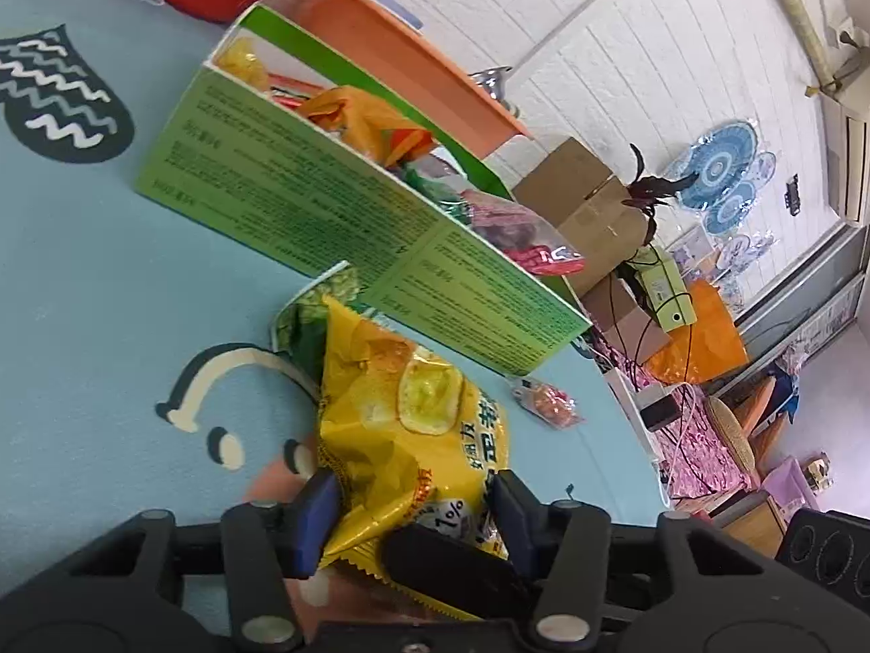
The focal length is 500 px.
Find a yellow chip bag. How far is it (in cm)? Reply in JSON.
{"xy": [412, 439], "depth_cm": 15.5}
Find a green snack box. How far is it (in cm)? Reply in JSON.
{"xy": [233, 161], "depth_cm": 18.5}
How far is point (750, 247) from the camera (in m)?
1.424
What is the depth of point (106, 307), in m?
0.144
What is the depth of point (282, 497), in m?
0.153
